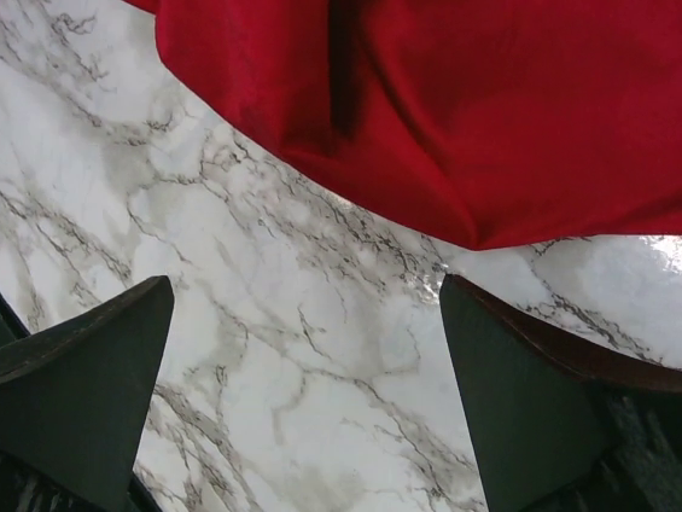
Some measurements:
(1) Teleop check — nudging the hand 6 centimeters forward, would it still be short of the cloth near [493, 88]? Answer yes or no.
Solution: yes
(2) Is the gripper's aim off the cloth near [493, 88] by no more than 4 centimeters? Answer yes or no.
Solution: no
